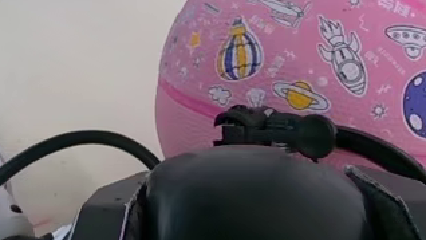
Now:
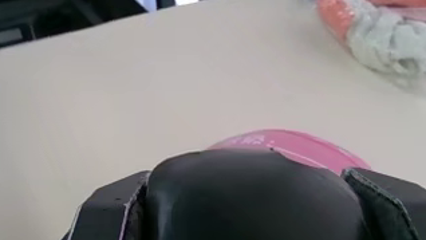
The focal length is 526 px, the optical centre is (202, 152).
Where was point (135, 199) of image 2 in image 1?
on the gripper
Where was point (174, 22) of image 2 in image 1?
out of view
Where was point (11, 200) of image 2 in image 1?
out of view
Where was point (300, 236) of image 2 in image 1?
on the gripper
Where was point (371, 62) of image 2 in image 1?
out of view
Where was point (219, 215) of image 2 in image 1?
on the gripper
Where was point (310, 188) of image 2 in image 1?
on the gripper
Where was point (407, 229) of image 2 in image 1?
on the gripper
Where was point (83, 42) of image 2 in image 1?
out of view
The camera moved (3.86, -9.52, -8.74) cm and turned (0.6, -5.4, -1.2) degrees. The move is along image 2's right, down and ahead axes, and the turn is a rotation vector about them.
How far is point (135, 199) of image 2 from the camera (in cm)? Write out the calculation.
In image 1: it moves with the camera, so can't triangulate
Estimated depth ≈ 8.0 cm
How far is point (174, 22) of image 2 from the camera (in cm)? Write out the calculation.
In image 1: out of view, so can't triangulate
Estimated depth ≈ 84.0 cm
